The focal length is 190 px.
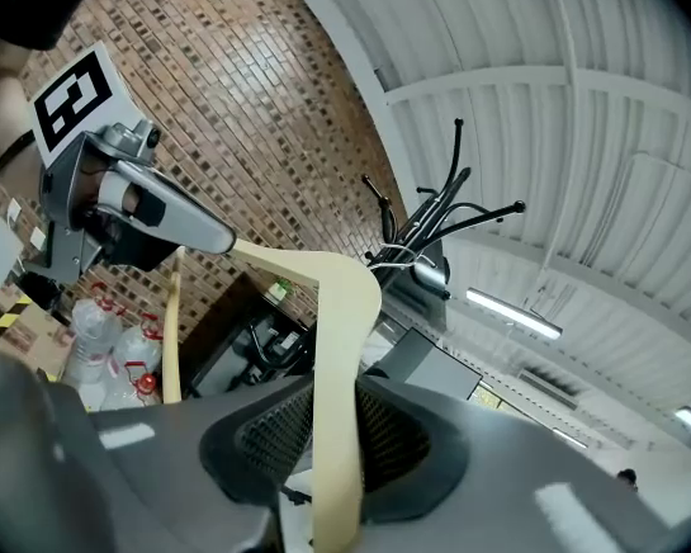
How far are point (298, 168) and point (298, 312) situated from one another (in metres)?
0.988

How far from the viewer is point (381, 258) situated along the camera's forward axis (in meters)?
0.374

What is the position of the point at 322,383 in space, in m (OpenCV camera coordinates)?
(-0.012, 0.058, 0.094)

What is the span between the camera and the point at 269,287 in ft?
3.895

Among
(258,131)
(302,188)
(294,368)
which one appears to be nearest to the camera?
(294,368)

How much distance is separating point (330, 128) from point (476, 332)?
3735 mm

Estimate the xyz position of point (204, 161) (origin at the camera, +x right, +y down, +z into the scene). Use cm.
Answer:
(-67.4, -56.5, 72.3)

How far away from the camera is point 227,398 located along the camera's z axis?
0.064 meters

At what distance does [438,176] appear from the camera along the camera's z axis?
1658mm

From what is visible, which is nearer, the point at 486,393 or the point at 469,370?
the point at 469,370

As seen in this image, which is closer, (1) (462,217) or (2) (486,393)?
(1) (462,217)

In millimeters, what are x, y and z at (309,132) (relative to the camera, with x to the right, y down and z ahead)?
(-204, -860, 986)

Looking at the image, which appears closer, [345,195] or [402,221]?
[345,195]

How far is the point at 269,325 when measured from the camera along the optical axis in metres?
0.836

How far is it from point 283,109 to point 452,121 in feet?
4.034

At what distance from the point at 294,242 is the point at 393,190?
97.8cm

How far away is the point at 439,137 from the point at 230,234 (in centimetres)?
187.2

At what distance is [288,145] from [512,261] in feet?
6.816

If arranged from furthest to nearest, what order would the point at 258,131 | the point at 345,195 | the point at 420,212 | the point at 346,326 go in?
the point at 345,195 → the point at 258,131 → the point at 420,212 → the point at 346,326

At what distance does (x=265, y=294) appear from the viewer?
1100 millimetres

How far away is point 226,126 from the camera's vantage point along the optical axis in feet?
2.344

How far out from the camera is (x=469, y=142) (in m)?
1.192

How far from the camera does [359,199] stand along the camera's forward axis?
138.2 centimetres
